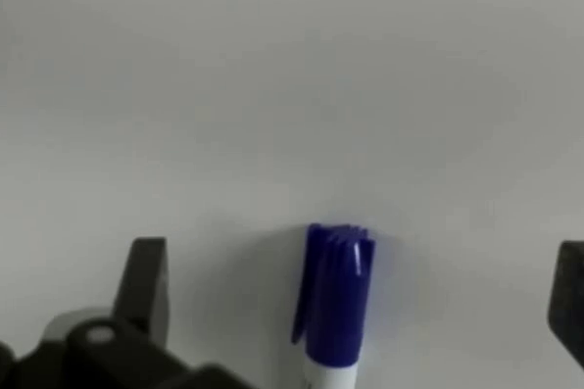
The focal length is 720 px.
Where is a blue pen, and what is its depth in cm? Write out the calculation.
Position in the image: (328, 324)
Opposite edges: (295, 321), (363, 330)
Size in pixels = √((363 - 295)² + (330 - 321)²) = 69 px
Real size ≈ 2.0 cm
Distance from the camera = focal length · real size / size in pixels = 720 · 2.0 / 69 = 20.9 cm
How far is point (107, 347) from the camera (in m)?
0.11
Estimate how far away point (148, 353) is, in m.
0.11
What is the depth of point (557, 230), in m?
0.20
